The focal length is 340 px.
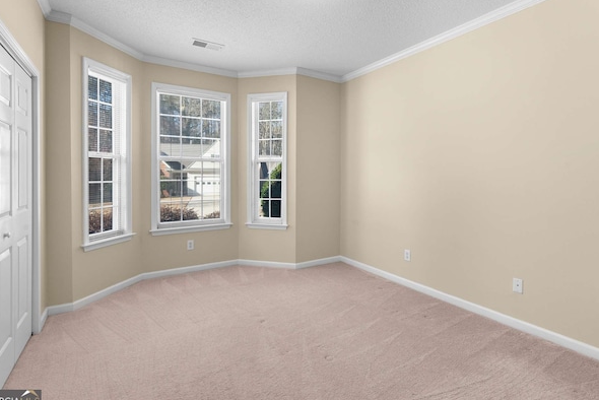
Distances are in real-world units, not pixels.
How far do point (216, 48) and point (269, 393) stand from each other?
3.50 meters

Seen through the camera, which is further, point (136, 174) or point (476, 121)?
point (136, 174)

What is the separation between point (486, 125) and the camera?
124 inches

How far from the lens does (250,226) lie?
4926 mm

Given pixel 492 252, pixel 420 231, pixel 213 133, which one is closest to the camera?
pixel 492 252

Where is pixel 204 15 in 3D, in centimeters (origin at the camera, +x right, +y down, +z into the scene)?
(-87, -169, 313)

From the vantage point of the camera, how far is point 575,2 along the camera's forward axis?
252 cm

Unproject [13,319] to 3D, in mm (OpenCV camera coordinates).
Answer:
(-1899, 791, 2311)

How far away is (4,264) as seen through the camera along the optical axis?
6.92ft

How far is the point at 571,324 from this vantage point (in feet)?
8.59

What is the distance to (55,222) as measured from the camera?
318 cm

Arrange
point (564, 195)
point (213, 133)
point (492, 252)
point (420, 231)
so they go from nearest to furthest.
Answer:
point (564, 195) → point (492, 252) → point (420, 231) → point (213, 133)

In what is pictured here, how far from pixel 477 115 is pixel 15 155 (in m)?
3.76

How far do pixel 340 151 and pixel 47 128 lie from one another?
11.5 feet

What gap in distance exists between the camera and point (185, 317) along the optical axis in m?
3.20

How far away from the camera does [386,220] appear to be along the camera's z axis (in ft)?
14.3

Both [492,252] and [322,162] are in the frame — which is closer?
[492,252]

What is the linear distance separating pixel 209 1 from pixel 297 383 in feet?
9.89

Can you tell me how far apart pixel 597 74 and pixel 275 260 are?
3.89m

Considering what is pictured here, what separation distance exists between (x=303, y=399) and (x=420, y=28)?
3.38 meters

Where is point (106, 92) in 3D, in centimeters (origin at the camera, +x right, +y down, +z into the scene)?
(-212, -118, 376)

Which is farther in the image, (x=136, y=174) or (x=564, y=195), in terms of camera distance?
(x=136, y=174)

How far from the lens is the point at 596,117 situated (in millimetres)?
2432
